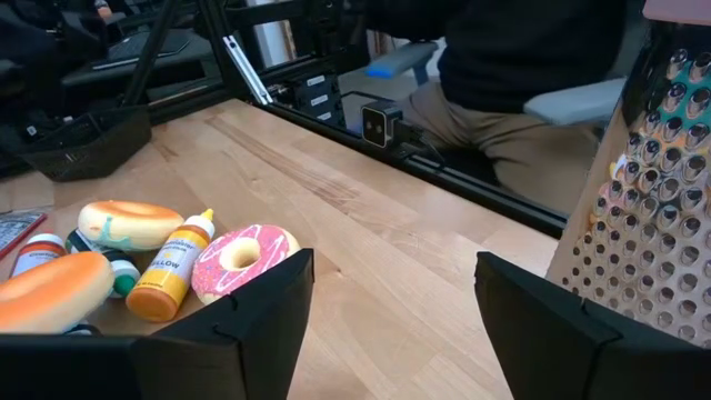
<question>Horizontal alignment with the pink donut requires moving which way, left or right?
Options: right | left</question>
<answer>left</answer>
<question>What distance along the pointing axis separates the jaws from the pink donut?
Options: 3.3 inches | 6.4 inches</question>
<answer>6.4 inches</answer>
